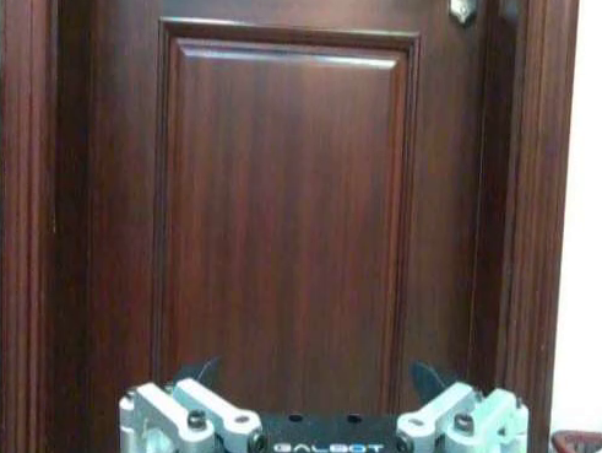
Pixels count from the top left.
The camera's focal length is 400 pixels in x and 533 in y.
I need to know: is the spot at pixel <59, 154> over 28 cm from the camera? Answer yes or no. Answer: Yes.
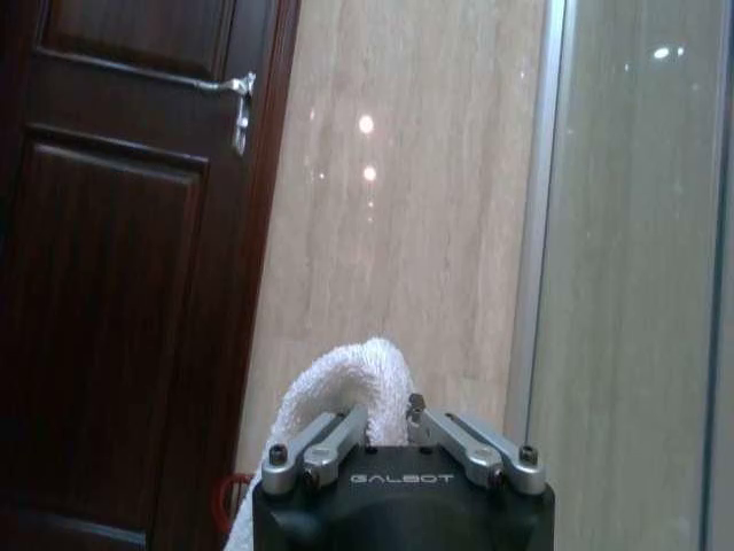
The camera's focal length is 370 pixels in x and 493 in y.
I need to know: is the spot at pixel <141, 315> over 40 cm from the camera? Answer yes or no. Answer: Yes.
